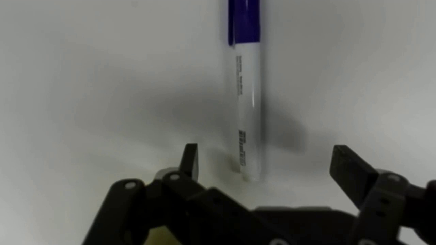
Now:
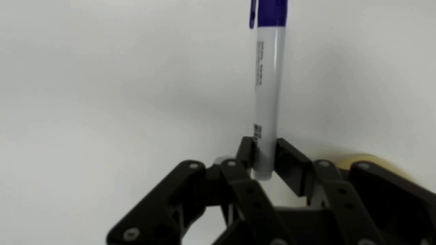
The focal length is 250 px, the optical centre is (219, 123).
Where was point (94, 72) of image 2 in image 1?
out of view
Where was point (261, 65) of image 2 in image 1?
moved
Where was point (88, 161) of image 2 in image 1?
out of view
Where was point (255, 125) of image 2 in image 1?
moved
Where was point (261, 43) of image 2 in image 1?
moved
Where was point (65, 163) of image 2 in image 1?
out of view
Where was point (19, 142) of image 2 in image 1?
out of view
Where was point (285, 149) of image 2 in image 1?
on the gripper
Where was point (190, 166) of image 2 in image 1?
on the gripper
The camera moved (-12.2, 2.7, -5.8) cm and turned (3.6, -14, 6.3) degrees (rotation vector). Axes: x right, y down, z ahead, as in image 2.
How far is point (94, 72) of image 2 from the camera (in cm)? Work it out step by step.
Match in image 1: out of view, so can't triangulate
Depth ≈ 28.7 cm
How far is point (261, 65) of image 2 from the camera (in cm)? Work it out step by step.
Match in image 1: it moved, so can't triangulate
Depth ≈ 14.2 cm
